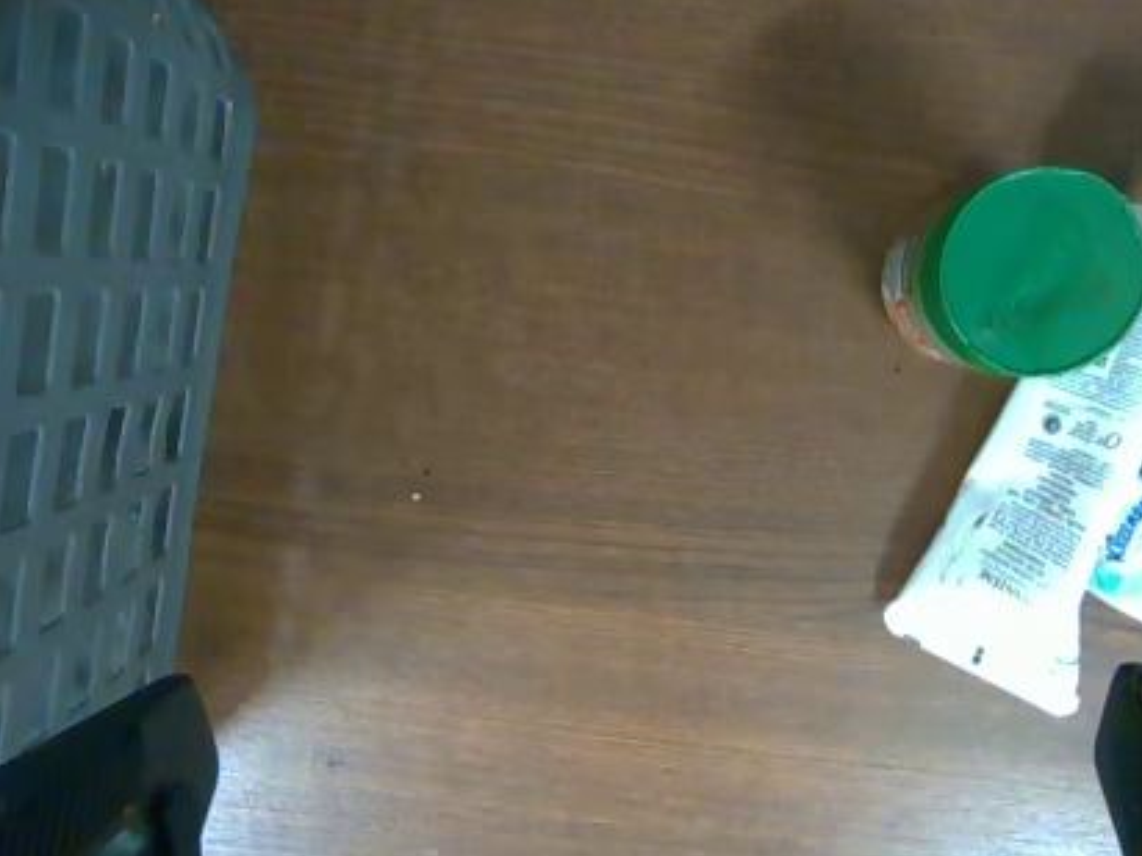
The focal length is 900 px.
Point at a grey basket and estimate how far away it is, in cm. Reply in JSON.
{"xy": [15, 120], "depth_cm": 20.3}
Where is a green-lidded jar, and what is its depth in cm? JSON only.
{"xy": [1013, 286], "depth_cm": 27.8}
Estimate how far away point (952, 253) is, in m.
0.276
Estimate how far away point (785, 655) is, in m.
0.378
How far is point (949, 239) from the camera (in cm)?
27.6
